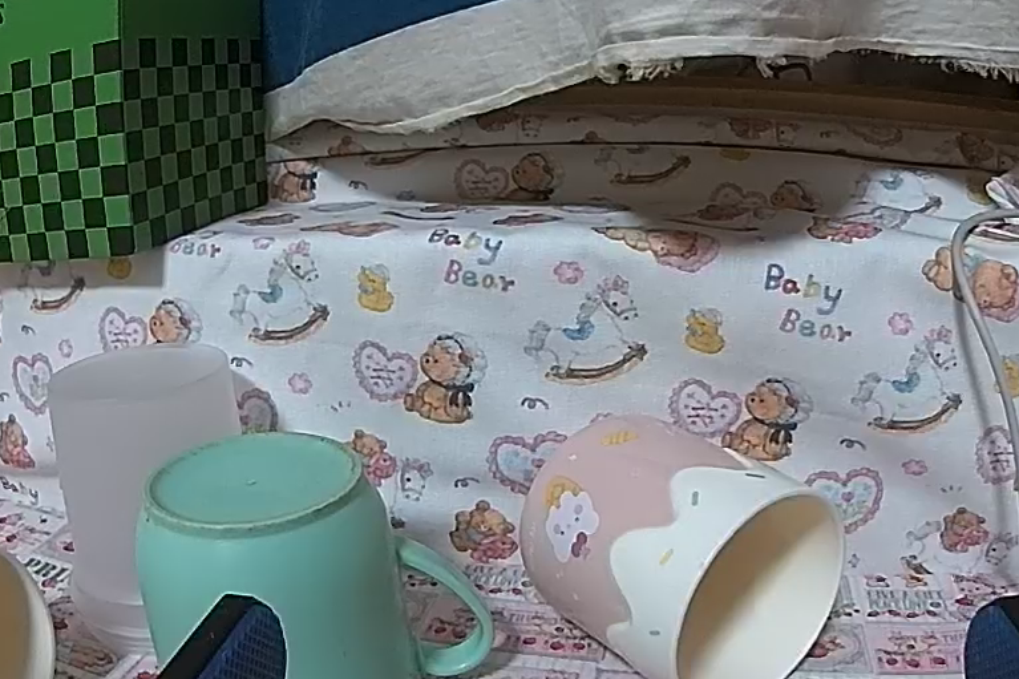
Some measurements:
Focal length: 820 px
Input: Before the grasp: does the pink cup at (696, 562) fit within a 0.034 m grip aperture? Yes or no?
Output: no
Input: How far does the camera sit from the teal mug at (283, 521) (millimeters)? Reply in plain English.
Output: From where the picture was taken, the teal mug at (283, 521) is about 206 mm away.
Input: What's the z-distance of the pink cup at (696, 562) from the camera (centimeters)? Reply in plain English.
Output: Relative to the camera, the pink cup at (696, 562) sits at a depth of 23.0 cm.
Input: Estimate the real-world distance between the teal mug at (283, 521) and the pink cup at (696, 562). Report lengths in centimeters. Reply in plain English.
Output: Taking depth into account, the teal mug at (283, 521) and the pink cup at (696, 562) are 11.7 cm apart.
